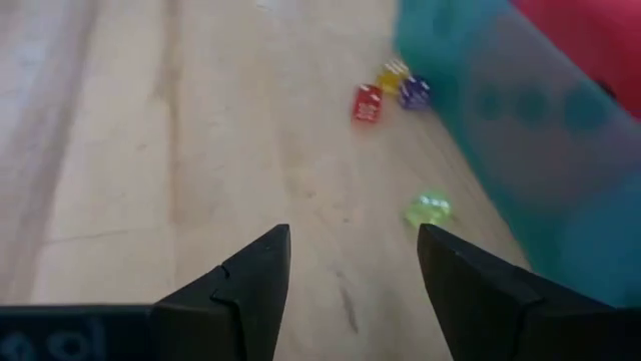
Looking through the wrist camera, the vertical separation between the gripper's forward line and the small translucent yellow die located at x=395, y=73 is 0.050 meters up.
The distance from the fingertips to the red die located at x=366, y=110 is 0.086 meters.
Compared with the fingertips, the small translucent yellow die located at x=395, y=73 sits off to the side by 0.032 meters to the right.
Projected onto the approach axis, the distance from the fingertips to the small translucent yellow die located at x=395, y=73 comes to 0.103 meters.
